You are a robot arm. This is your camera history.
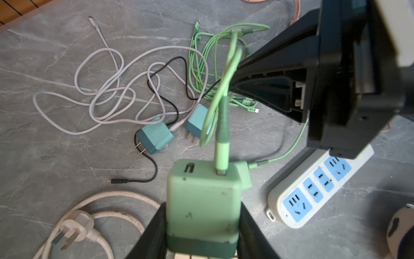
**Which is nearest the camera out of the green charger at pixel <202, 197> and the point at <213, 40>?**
Looks like the green charger at pixel <202, 197>.

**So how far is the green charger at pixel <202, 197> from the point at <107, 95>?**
I'd say 10.6 inches.

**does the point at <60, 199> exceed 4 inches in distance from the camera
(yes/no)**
Yes

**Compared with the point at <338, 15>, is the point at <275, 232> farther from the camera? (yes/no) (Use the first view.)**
Yes

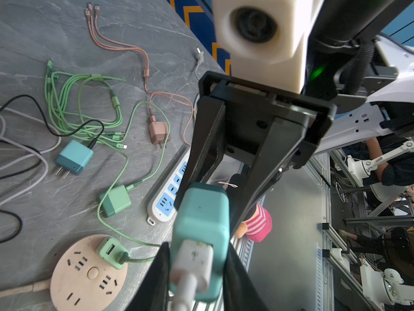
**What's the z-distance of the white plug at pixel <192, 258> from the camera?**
It's roughly 2.7 inches from the lens.

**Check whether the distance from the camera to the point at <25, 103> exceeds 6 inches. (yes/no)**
Yes

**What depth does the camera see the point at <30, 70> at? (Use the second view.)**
It's about 11.8 inches away.

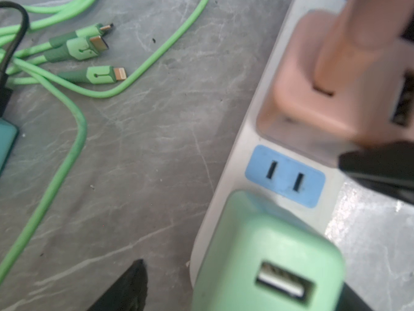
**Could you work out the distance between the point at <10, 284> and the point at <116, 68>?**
roughly 5.2 inches

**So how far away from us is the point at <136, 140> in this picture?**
5.1 inches, roughly.

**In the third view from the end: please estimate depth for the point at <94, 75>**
Depth: 10.6 inches.

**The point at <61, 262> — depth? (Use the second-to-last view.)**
9.3 inches or so.

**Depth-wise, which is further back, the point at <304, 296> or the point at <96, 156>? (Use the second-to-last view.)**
The point at <304, 296> is further.

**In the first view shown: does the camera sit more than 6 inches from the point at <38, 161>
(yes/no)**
Yes

